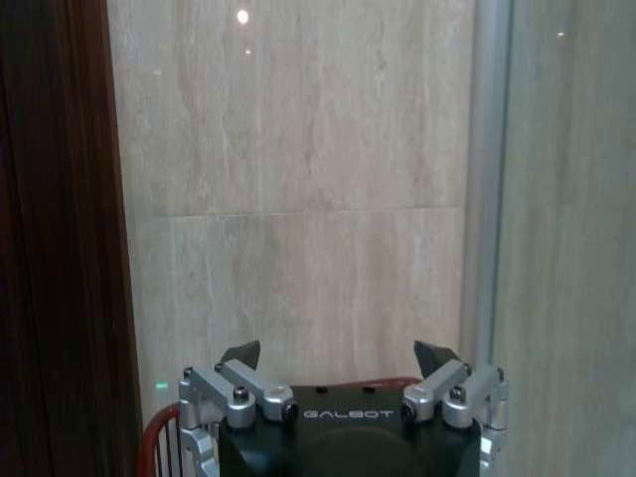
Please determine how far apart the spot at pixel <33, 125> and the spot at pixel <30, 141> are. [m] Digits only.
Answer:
0.015
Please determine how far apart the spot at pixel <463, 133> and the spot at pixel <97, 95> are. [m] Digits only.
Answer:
0.491
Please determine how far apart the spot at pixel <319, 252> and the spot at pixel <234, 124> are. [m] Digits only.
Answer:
0.176
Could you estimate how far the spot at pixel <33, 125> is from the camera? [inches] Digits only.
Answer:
15.2
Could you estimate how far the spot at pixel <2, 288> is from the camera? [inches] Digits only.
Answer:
15.6
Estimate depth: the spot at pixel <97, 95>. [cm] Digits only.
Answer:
38.4
